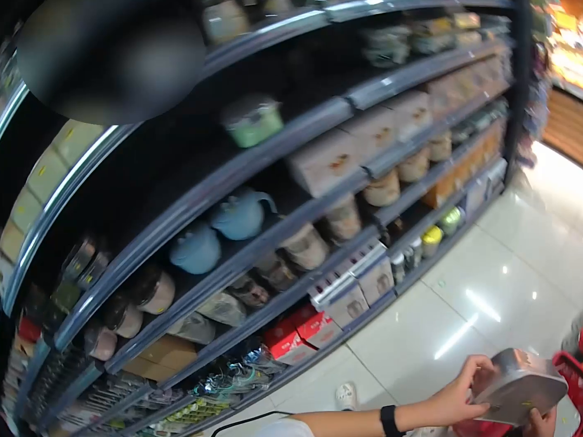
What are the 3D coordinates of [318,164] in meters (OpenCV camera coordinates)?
(0.075, -0.153, 0.704)

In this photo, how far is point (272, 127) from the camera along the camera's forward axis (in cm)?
56.0

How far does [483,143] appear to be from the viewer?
3.729 ft

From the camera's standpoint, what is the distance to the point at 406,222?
1.165 m

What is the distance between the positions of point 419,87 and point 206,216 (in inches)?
31.26

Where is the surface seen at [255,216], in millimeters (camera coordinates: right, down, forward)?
(-104, -7, 725)

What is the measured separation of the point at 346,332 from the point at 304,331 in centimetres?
29.8

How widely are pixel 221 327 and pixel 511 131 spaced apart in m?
2.137

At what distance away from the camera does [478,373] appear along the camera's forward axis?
0.896 feet

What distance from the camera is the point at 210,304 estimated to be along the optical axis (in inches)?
29.52

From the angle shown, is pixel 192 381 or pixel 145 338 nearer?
pixel 145 338

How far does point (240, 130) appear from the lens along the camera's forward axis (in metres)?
0.542

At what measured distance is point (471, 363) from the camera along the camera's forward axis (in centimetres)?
25.8

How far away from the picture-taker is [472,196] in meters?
1.311

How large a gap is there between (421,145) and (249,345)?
3.732 feet

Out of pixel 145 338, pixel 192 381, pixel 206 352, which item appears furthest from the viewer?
pixel 192 381

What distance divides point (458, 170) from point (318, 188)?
0.894 m

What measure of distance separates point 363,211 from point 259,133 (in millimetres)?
542

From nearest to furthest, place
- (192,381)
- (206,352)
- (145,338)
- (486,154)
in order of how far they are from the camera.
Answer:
1. (145,338)
2. (206,352)
3. (192,381)
4. (486,154)

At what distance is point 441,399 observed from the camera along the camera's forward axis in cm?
25.2

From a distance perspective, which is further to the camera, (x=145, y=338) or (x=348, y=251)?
(x=348, y=251)

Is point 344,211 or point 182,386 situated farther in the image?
point 182,386

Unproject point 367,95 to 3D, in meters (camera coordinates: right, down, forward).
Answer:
(0.183, -0.319, 0.576)
